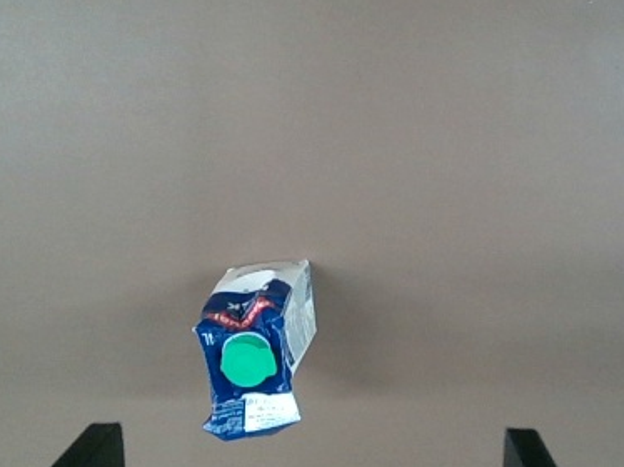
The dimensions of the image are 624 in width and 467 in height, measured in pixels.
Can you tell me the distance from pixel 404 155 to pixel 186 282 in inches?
9.03

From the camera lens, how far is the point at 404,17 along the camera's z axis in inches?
21.75

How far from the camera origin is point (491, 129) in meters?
0.56

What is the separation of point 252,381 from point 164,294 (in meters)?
0.22

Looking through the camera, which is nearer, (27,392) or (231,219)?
(231,219)

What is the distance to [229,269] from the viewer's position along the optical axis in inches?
23.49

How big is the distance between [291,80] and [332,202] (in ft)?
0.37

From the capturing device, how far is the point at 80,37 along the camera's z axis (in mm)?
571

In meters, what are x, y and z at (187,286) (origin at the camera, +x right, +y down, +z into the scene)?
(-0.112, 0.047, 0.602)

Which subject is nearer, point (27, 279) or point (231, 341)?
point (231, 341)

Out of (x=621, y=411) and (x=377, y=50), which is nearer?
(x=377, y=50)

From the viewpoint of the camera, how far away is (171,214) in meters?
0.59

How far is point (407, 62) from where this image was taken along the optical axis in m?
0.56

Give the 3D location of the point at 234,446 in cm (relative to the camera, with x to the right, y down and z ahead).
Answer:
(-7.2, 20.1, 62.5)

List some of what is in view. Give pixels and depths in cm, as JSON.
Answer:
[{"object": "milk", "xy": [254, 369], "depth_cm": 40.5}]

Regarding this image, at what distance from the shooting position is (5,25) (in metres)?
0.57

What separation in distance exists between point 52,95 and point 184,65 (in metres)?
0.12

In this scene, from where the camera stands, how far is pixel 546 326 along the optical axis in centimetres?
59.0
